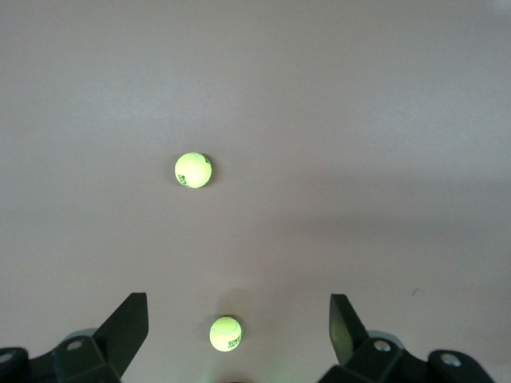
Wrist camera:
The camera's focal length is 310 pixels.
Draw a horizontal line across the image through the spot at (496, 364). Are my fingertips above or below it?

In the image, the fingertips are above the spot at (496, 364).

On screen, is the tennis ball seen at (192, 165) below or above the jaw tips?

The tennis ball seen at (192, 165) appears above the jaw tips in the photo.

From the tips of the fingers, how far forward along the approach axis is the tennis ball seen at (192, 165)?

Approximately 41.2 centimetres.

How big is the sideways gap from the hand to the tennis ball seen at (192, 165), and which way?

Probably 11.0 centimetres left.

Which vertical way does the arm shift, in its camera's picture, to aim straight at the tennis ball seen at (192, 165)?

Needs to go up.

